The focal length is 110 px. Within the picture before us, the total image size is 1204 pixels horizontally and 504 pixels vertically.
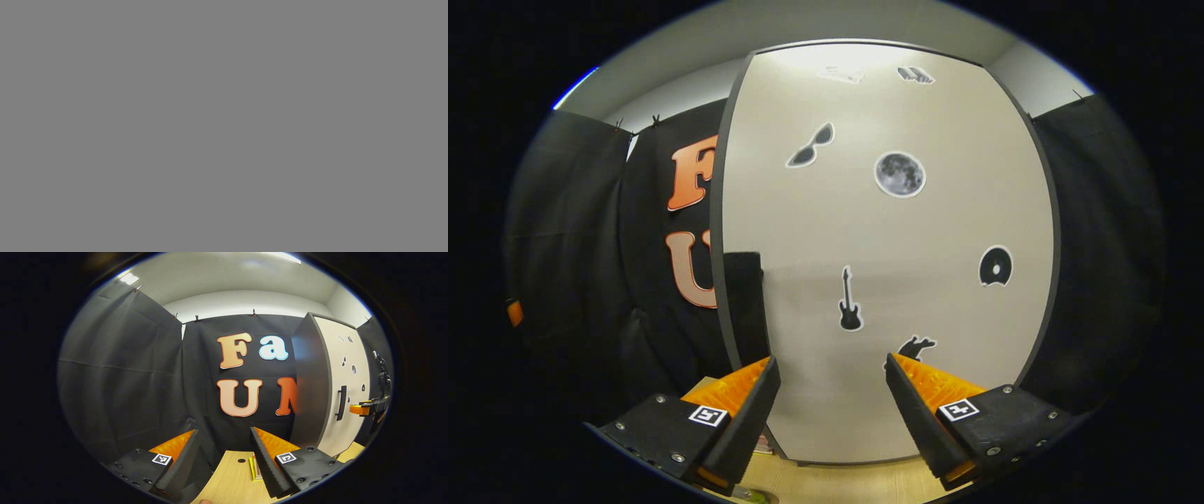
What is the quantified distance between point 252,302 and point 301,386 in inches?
65.22

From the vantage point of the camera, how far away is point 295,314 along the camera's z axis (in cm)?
97.7

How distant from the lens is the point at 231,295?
4.484 feet

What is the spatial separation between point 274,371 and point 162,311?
101.8 cm

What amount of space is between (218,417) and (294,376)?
69.4cm

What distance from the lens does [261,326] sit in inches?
33.12

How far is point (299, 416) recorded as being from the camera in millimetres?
514

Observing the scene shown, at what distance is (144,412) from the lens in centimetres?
47.8

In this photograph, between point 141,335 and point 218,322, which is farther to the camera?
point 218,322

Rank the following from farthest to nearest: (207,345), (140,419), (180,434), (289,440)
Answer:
(207,345) > (180,434) > (289,440) > (140,419)

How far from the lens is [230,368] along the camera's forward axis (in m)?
0.857

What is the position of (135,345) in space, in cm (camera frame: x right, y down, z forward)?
(-48.4, -20.7, 44.5)

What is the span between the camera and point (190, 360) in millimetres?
913

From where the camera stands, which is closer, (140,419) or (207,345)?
(140,419)

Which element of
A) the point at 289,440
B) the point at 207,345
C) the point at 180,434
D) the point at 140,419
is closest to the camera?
the point at 140,419

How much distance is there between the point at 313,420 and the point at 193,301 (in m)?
2.392

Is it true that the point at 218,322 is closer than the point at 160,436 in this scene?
No

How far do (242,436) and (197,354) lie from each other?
0.869 meters

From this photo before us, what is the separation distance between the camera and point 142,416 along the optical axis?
0.457m

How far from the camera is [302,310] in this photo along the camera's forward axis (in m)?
1.277

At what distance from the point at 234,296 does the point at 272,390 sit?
176.9cm

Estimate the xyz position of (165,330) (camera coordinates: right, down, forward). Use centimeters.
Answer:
(-45.0, -43.0, 70.9)

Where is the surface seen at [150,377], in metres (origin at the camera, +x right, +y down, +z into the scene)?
(-0.437, -0.013, 0.569)
